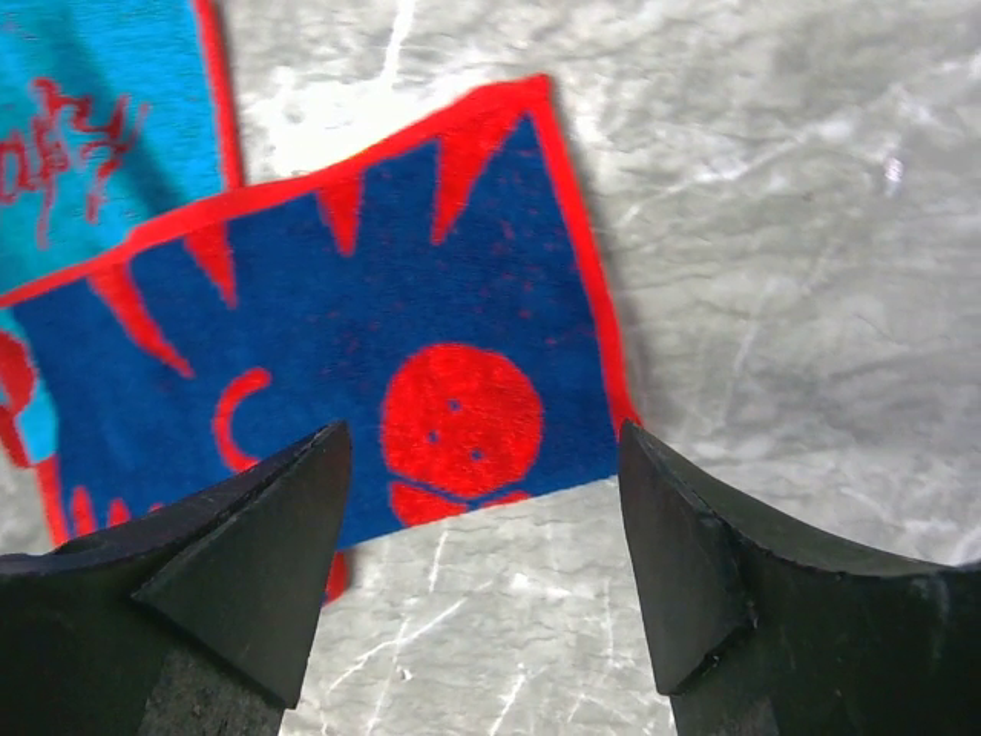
Taken left-right from the claw, the towel located at (410, 292) is located 1 inch left.
The forward offset of the towel located at (410, 292) from the gripper's fingertips along the tool axis is 3 inches.
